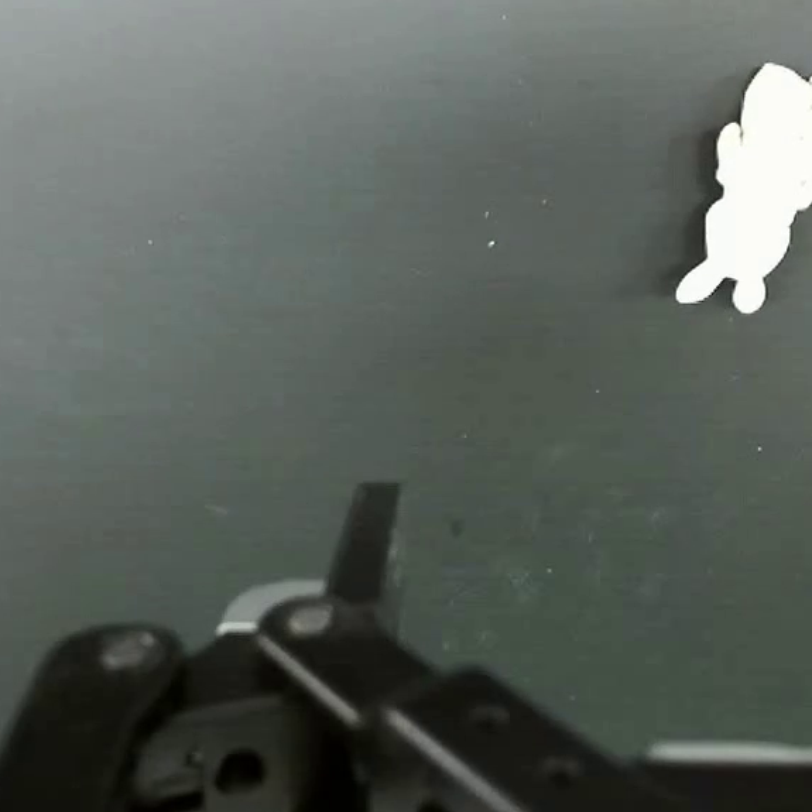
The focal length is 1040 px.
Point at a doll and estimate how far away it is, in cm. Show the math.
Position in the image: (761, 185)
Opposite edges: (733, 305), (799, 75)
Apparent span = √((799 − 733)² + (305 − 75)²) = 239 px
Physical span ≈ 9.3 cm
Depth = focal length × physical span / apparent span = 1040 × 9.3 / 239 = 40.5 cm
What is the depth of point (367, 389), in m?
0.47
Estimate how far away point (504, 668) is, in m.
0.56
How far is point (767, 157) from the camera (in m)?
0.40
